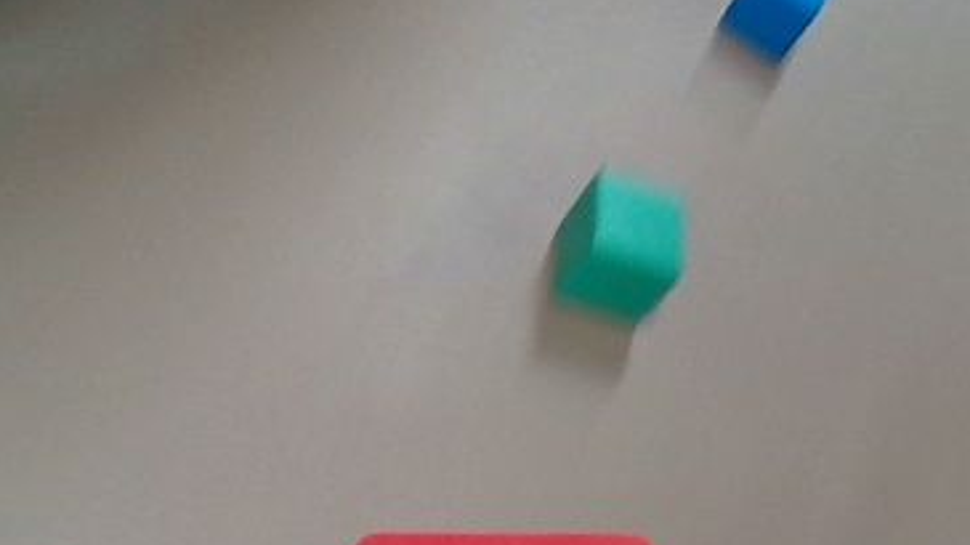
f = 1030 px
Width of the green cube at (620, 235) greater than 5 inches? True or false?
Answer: False.
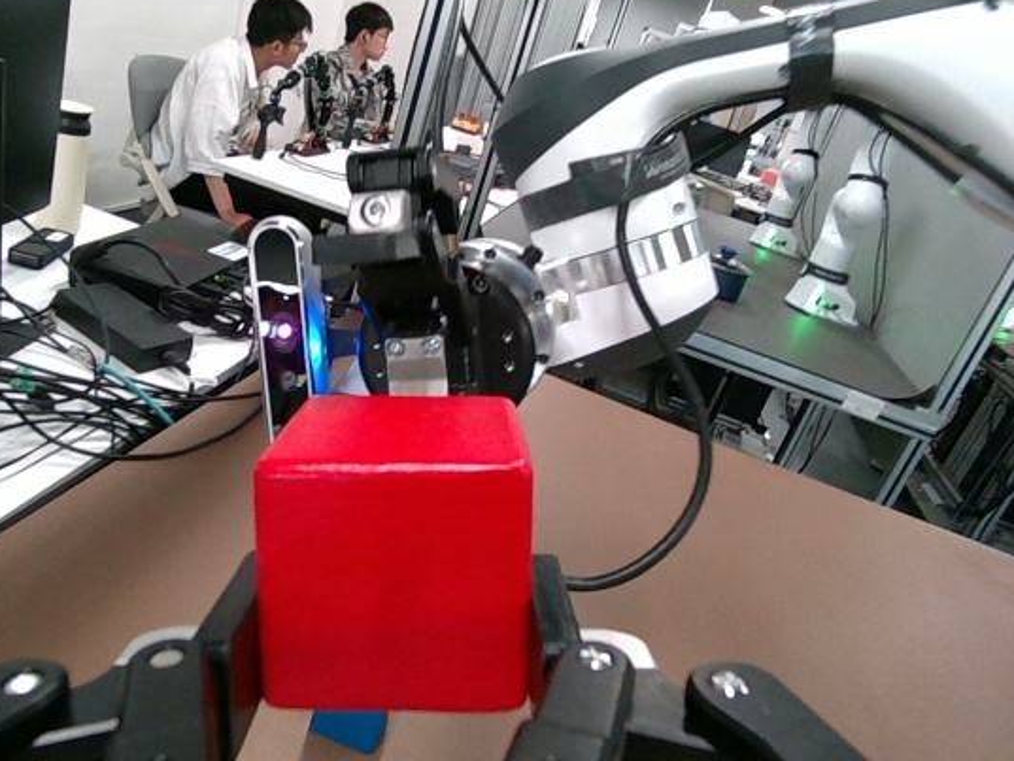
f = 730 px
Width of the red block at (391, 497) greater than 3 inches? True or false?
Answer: False.
